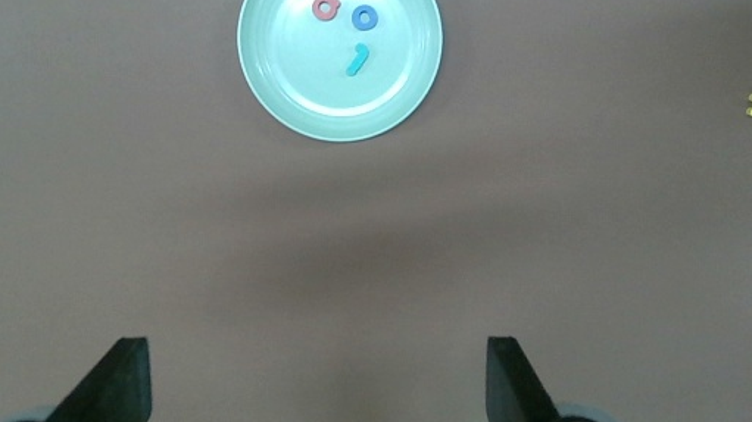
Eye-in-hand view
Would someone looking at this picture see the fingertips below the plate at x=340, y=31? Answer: yes
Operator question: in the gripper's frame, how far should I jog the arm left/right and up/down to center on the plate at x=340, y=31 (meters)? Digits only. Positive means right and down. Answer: (-0.006, -0.128)
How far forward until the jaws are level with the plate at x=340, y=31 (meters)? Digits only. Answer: 0.415
